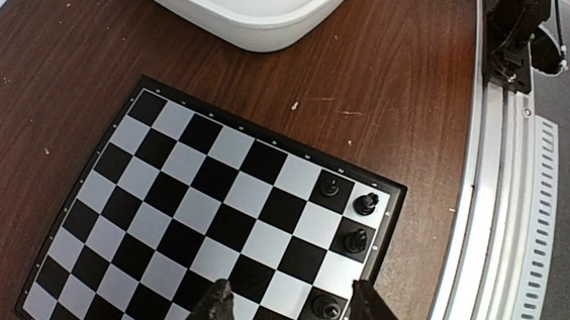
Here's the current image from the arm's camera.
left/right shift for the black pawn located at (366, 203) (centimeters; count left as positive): -5.8
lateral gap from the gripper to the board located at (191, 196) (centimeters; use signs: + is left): 8.5
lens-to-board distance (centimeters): 27.5
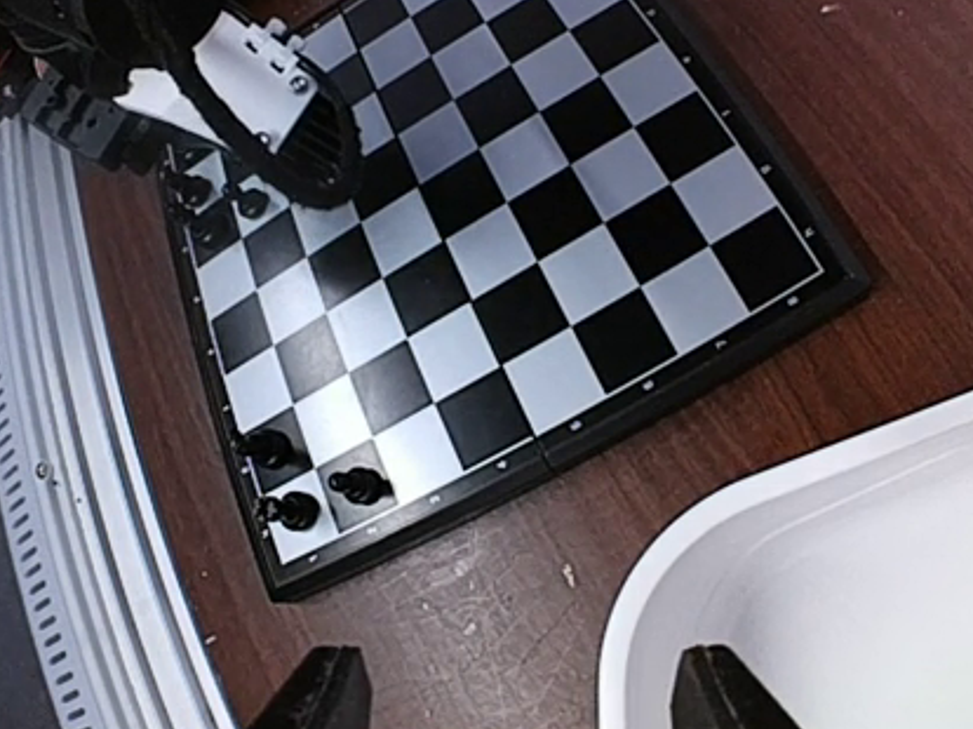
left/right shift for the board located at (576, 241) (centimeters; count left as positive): -2.5
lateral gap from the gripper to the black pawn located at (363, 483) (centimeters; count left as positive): 6.3
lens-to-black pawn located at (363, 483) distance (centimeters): 32.0
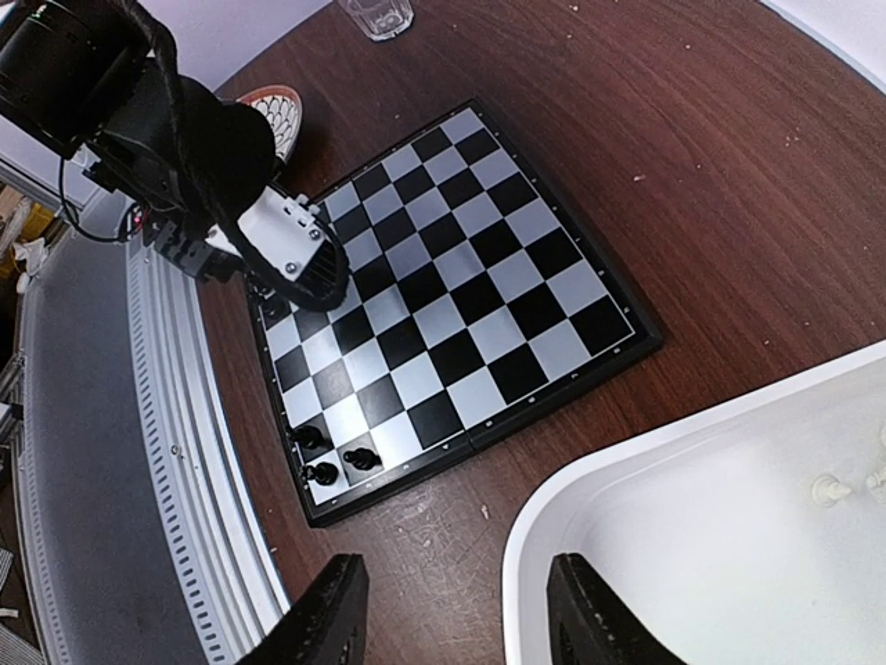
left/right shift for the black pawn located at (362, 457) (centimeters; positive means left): 6.5
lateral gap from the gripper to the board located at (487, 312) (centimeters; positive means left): -2.3
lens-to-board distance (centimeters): 32.5
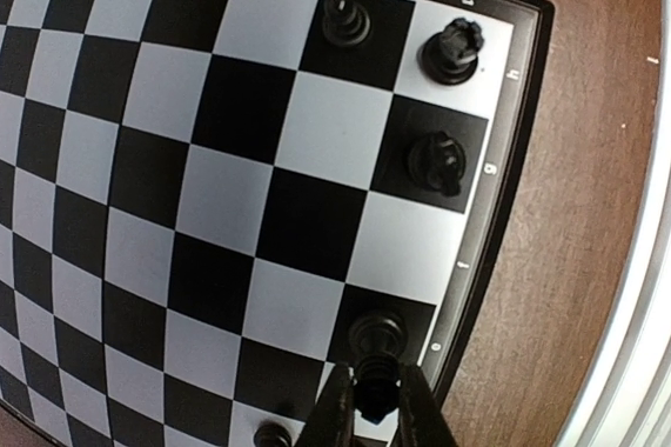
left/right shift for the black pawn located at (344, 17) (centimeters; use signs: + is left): 0.9
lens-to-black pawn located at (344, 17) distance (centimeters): 10.2
